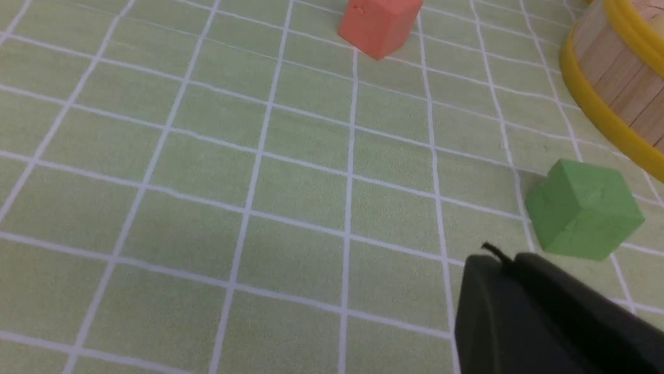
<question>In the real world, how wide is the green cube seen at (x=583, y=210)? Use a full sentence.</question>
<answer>Measured across, the green cube seen at (x=583, y=210) comes to 5.5 cm.</answer>
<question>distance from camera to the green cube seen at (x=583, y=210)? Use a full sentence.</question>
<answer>The camera is separated from the green cube seen at (x=583, y=210) by 26.6 cm.</answer>
